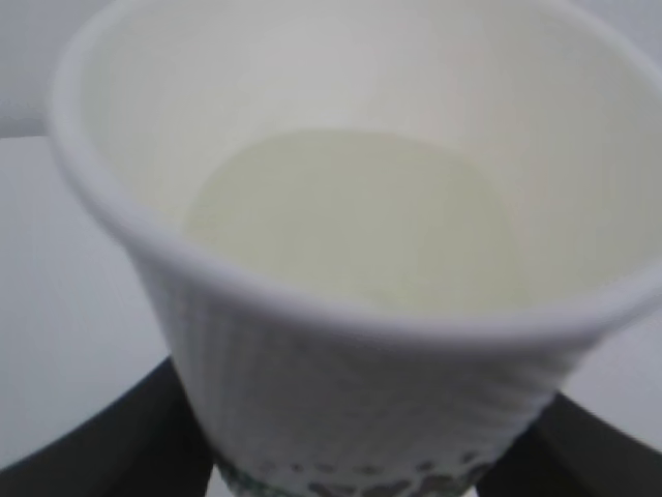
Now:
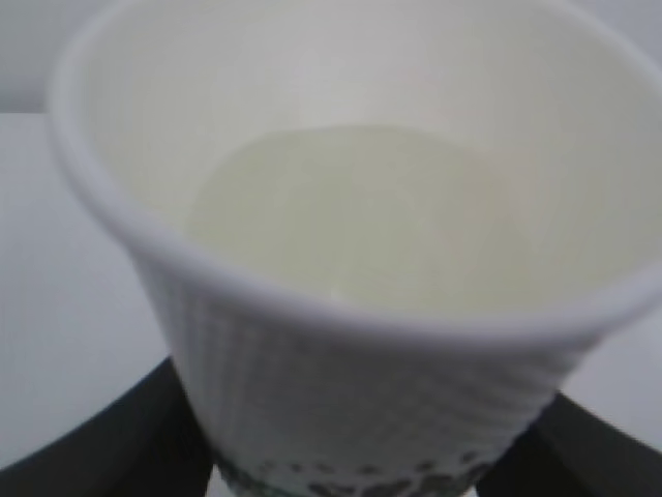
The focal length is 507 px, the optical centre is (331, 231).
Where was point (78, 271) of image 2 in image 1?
[79, 257]
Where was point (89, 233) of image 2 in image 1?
[83, 229]
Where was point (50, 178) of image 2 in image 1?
[42, 190]
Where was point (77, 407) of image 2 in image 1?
[97, 345]
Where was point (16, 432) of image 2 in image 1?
[55, 364]
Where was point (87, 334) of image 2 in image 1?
[95, 299]
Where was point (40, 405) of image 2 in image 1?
[70, 346]
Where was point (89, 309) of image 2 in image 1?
[93, 281]
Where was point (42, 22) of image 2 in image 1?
[22, 63]
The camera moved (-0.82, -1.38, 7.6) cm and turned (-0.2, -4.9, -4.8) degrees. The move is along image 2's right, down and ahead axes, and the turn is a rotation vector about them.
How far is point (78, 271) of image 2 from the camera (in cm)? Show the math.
Same point in image 1: (79, 257)
Lens distortion: small
Corrected for the turn = (79, 257) rotated by (0.2, 4.9, 4.8) degrees = (130, 236)
Shift in x = 130 - 78 = 52 px
Pixels from centre = 130 - 331 = -201 px
Depth = (focal length * move right - pixels from centre * move ahead) / shift = (507 * (-0.82) - (-201) * 7.6) / 52 = (-415.74 - (-1527.6)) / 52 = 1111.86 / 52 = 21.4 cm
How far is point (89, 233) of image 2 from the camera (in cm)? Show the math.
Same point in image 1: (83, 229)
Lens distortion: small
Corrected for the turn = (83, 229) rotated by (0.2, 4.9, 4.8) degrees = (136, 209)
Shift in x = 136 - 89 = 47 px
Pixels from centre = 136 - 331 = -195 px
Depth = (focal length * move right - pixels from centre * move ahead) / shift = (507 * (-0.82) - (-195) * 7.6) / 47 = (-415.74 - (-1482)) / 47 = 1066.26 / 47 = 22.7 cm
